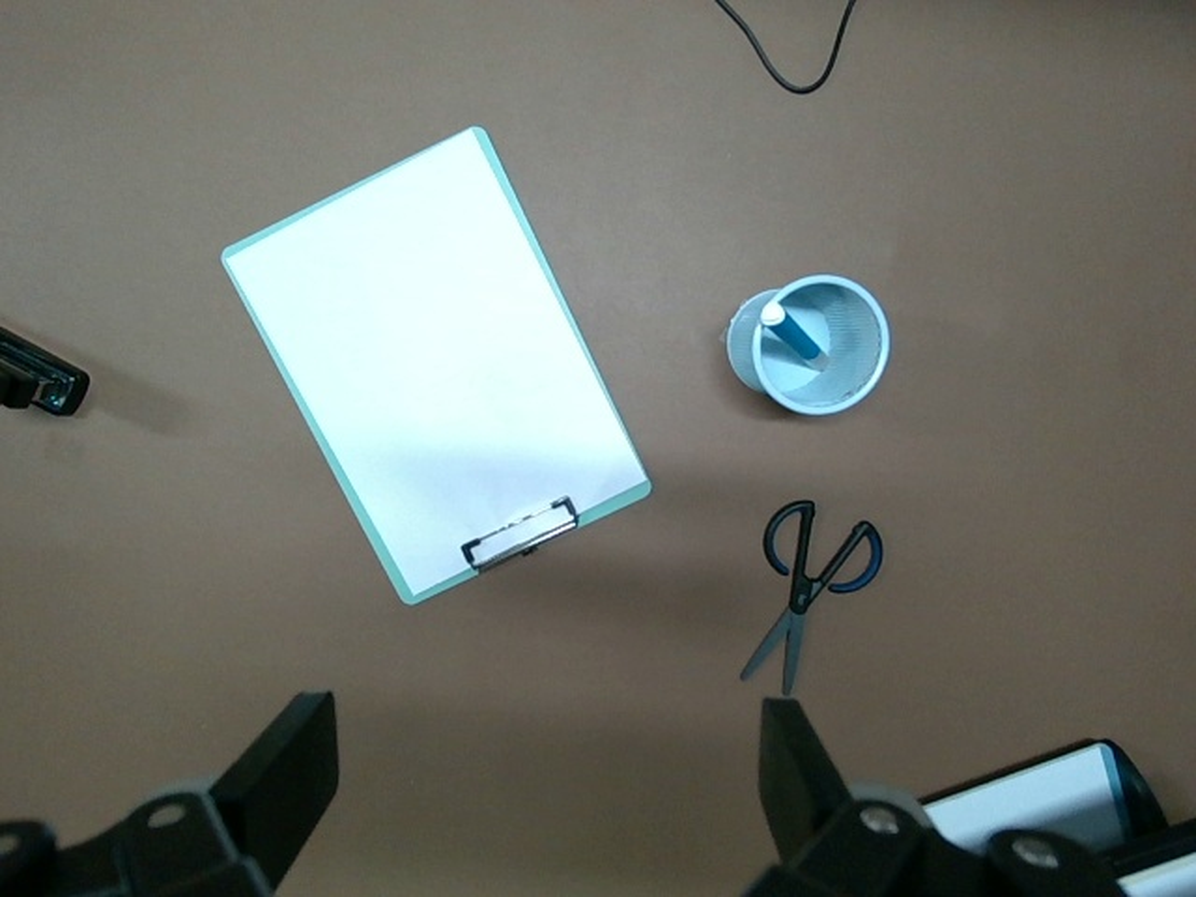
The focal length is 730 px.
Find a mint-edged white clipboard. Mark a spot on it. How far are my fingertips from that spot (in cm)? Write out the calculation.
Where the fingertips would meet: at (554, 715), depth: about 16.4 cm
Mint-edged white clipboard: at (404, 299), depth: about 55.1 cm
Ahead = object depth - fingertip depth = 55.1 - 16.4 = 38.7 cm
Right of the fingertips: about -14.0 cm
Down from the fingertips: about -17.6 cm
Distance = sqrt(ahead^2 + right^2 + down^2) = sqrt(38.7^2 + (-14.0)^2 + (-17.6)^2) = 44.8 cm
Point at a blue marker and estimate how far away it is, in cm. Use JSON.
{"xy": [774, 316], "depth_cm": 44.3}
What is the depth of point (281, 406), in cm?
56.1
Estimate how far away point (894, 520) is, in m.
0.582
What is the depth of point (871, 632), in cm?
59.4
